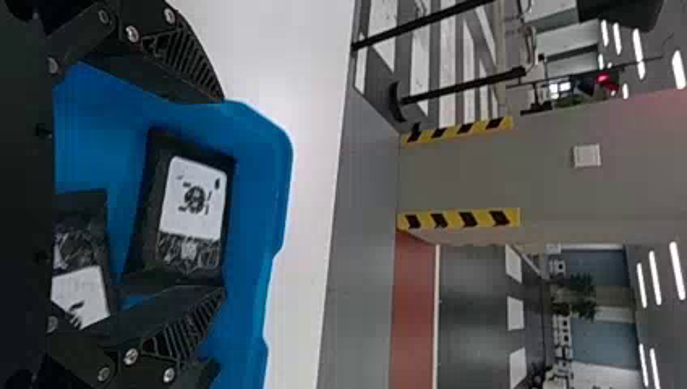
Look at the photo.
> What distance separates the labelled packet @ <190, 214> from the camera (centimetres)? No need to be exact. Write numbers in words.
thirty-one centimetres
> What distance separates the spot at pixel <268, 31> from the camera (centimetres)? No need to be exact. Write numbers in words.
forty-five centimetres
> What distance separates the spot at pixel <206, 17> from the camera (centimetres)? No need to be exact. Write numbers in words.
thirty-seven centimetres
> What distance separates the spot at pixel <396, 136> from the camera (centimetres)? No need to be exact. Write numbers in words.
two hundred fifty-nine centimetres
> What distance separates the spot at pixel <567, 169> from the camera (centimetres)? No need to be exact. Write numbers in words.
one hundred ninety-four centimetres
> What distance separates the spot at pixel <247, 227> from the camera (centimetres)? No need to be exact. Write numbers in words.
thirty-four centimetres
